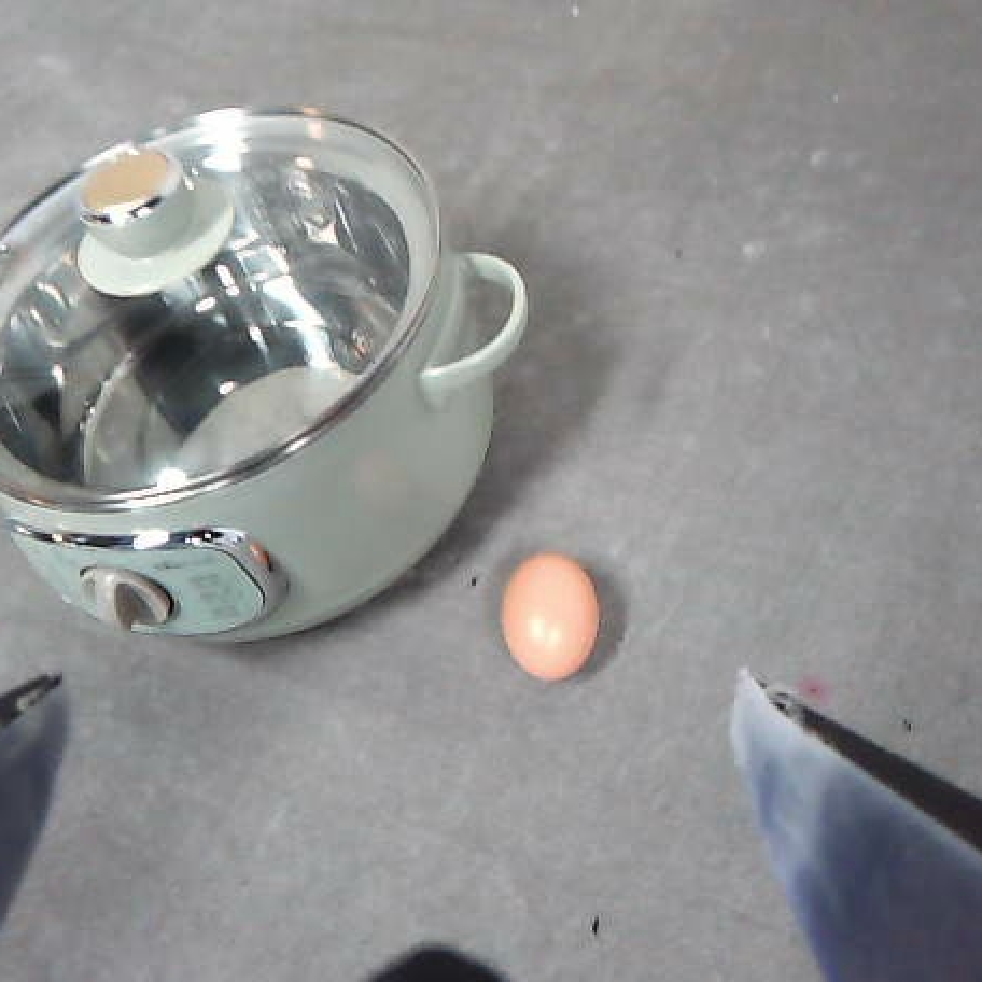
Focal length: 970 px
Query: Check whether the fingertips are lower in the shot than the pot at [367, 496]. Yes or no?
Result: Yes
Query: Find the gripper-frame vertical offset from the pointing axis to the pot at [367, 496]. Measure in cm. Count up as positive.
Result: -6.8
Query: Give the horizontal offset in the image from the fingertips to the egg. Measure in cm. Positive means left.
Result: -5.5
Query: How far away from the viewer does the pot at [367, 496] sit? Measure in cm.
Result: 40.7
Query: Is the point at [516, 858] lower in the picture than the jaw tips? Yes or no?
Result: Yes
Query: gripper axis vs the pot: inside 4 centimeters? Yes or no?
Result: No
